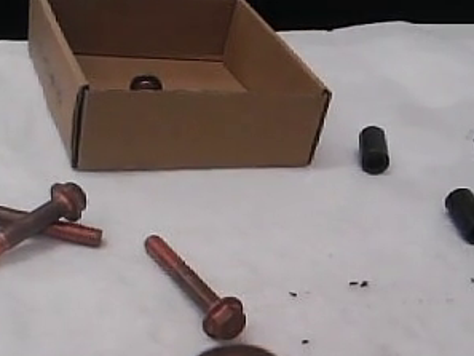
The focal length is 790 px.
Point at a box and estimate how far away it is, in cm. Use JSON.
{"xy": [241, 104], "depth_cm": 43.4}
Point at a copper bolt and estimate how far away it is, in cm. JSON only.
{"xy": [222, 312], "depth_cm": 32.8}
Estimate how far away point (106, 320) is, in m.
0.332
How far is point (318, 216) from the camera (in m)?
0.434
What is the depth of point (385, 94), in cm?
59.4
